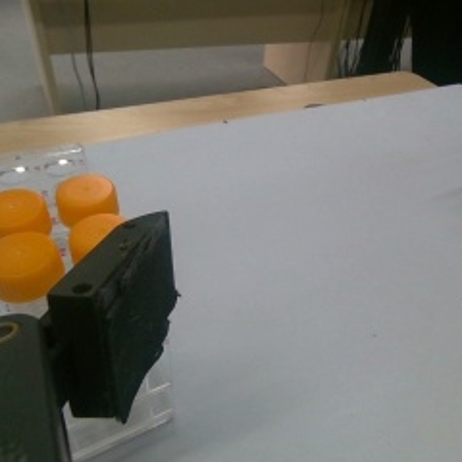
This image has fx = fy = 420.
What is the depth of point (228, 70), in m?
2.259
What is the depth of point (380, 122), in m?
0.502
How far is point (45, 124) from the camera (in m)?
0.436
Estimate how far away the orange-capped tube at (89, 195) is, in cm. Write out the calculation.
Actual span ≈ 2.0 cm
Edge pixels: (58, 205), (115, 188)
Span in the image = √((115 − 58)² + (205 − 188)²) = 59 px
Depth = focal length × actual span ÷ span in the image = 420 × 2.0 ÷ 59 = 14.2 cm
